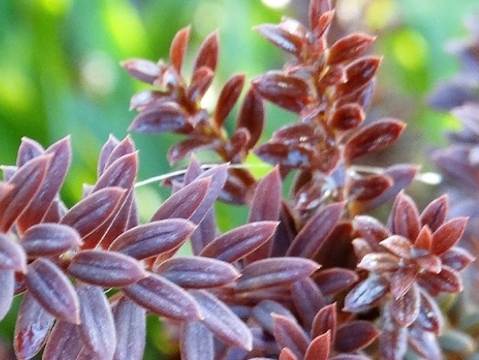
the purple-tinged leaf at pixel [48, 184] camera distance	124 mm
